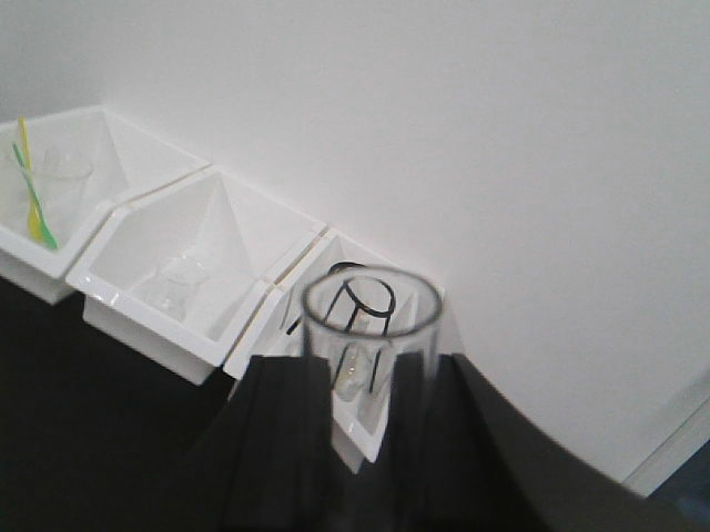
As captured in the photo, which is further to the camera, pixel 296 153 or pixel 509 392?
pixel 509 392

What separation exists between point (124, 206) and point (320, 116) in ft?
0.747

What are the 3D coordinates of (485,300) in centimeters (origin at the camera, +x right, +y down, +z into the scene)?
(15.2, 6.3, 63.7)

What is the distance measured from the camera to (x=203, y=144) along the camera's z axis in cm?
65.3

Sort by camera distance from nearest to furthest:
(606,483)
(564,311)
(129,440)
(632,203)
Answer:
(606,483), (129,440), (632,203), (564,311)

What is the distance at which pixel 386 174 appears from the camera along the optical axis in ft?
2.010

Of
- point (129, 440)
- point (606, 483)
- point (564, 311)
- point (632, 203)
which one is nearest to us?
point (606, 483)

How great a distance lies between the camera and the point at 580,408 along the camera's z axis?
65.6cm

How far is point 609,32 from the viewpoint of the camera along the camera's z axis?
0.514 meters

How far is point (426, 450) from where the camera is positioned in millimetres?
90

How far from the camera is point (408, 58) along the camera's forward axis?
0.563 meters

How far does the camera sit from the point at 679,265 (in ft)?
1.879

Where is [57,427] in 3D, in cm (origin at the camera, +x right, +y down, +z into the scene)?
(-22.5, 13.7, 42.0)

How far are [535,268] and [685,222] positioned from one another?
0.151 meters

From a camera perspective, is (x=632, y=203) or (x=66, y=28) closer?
(x=632, y=203)

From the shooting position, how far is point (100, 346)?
19.73 inches

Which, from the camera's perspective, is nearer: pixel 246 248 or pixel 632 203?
pixel 632 203

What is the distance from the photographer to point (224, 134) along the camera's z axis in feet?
2.105

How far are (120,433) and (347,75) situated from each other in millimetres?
403

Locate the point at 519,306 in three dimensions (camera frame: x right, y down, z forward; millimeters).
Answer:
(190, 68, 630)

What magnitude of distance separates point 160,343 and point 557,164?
0.425 meters

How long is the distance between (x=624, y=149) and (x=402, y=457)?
0.538 m

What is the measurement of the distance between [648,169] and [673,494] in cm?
37.9
